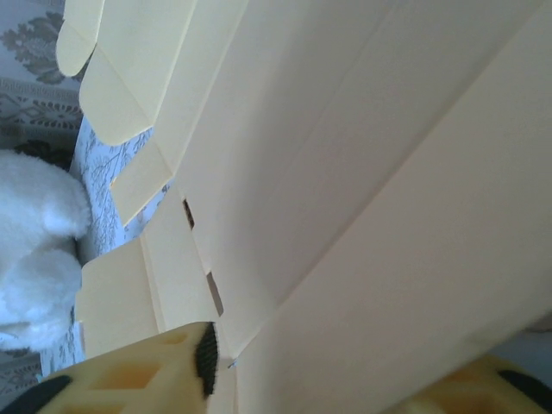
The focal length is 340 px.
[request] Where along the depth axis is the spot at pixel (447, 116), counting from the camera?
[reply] 77mm
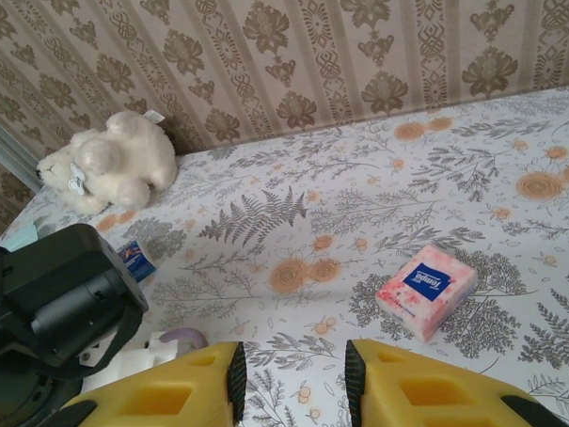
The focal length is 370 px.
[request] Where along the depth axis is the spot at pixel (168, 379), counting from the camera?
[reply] 70mm
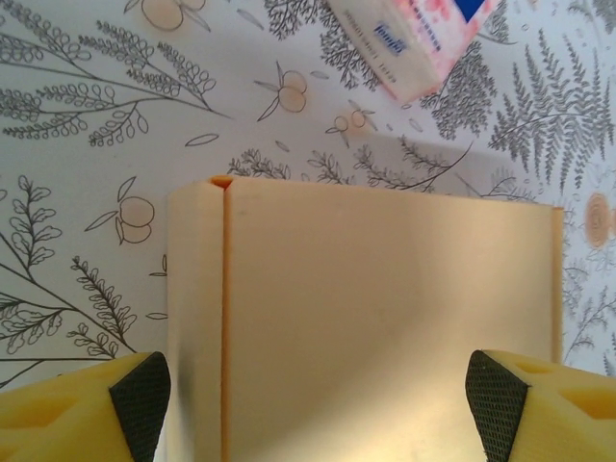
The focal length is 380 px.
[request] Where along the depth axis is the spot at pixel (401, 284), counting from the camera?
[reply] 109mm
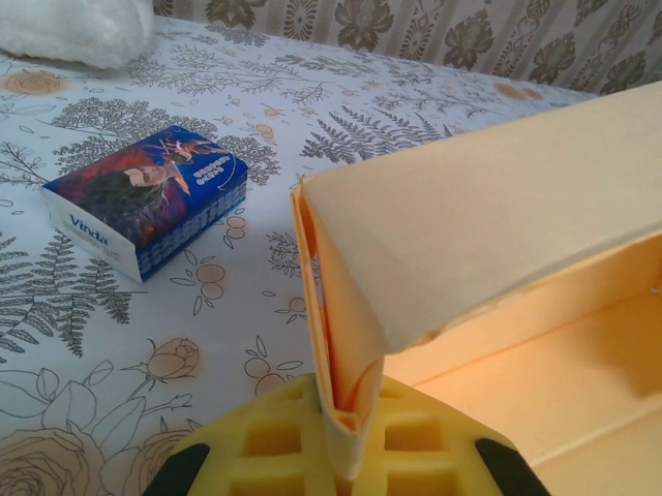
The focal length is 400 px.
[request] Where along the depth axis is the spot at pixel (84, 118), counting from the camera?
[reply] 238mm
